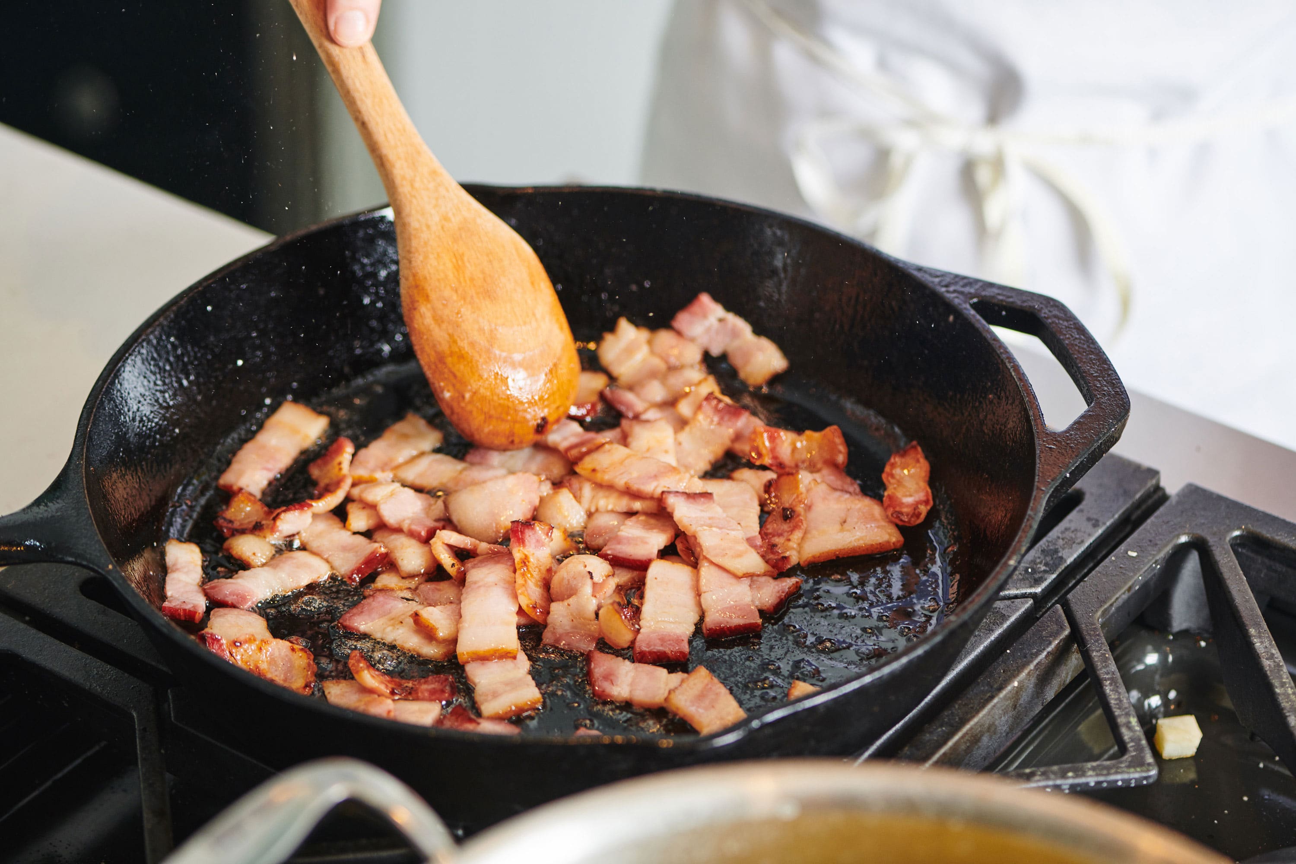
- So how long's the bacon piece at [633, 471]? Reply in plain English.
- Roughly 4.2 centimeters.
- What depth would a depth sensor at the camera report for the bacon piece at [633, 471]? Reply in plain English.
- Roughly 50.8 centimeters from the viewpoint.
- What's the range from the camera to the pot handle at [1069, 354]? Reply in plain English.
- It's roughly 47.7 centimeters from the lens.
